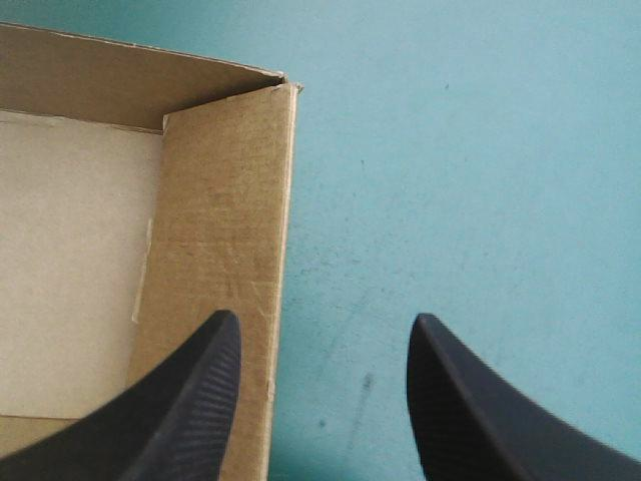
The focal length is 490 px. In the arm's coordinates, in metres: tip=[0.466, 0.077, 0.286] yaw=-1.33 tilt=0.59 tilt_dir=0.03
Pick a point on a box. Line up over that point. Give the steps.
Box: pixel (145, 157)
Where the gripper would land: (274, 332)
Gap right in the picture ~ -0.084 m
Gap up in the picture ~ 0.103 m
Picture right, in the arm's axes = (cos(yaw), sin(yaw)) = (cos(-1.33), sin(-1.33)) = (0.238, -0.971)
Picture up, in the arm's axes = (-sin(yaw), cos(yaw)) = (0.971, 0.238)
Move = gap right * picture right + gap up * picture up = -0.084 * (0.238, -0.971) + 0.103 * (0.971, 0.238) = (0.080, 0.106) m
New position = tip + move = (0.466, 0.077) + (0.080, 0.106) = (0.546, 0.183) m
Length of the move = sqrt(0.080**2 + 0.106**2) = 0.133 m
Lined up to begin with (within 0.02 m)? 0.133 >= 0.02, so no
